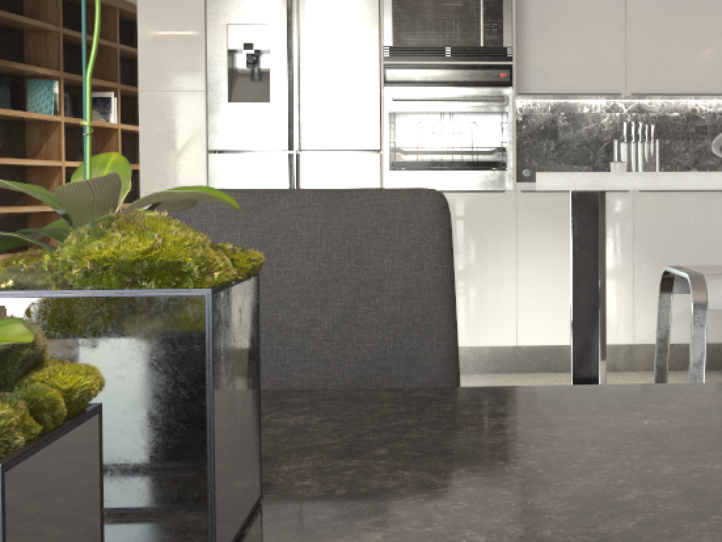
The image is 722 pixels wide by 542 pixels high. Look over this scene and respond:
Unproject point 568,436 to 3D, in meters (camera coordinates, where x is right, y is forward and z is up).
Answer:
(0.17, 0.93, -0.14)

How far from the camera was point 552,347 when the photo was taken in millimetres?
5982

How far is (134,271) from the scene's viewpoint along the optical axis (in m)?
0.62

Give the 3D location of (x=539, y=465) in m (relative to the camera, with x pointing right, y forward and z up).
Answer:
(0.13, 0.84, -0.14)

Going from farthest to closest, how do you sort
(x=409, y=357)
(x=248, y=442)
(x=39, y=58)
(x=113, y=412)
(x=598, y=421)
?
(x=39, y=58) > (x=409, y=357) > (x=598, y=421) > (x=248, y=442) > (x=113, y=412)

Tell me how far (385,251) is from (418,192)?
0.09 m

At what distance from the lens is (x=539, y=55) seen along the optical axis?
20.0ft

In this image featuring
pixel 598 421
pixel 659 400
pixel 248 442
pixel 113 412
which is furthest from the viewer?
pixel 659 400

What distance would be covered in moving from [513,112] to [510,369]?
1.34 m

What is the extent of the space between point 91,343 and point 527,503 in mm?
293

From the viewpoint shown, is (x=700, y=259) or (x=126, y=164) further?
(x=700, y=259)

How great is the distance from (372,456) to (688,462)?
238 millimetres

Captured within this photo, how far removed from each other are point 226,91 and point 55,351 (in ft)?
18.0

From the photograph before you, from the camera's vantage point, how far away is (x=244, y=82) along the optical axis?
6.08m

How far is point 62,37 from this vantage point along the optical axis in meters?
8.67

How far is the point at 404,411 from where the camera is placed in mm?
1064

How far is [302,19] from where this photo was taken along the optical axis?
592 centimetres

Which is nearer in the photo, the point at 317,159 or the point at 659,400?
the point at 659,400

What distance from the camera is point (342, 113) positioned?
5.94 metres

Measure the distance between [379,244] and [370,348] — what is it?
13 centimetres

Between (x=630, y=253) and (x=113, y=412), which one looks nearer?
(x=113, y=412)

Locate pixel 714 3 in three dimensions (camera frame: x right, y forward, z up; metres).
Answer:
(1.90, 5.99, 1.45)

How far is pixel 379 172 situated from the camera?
5.96 m
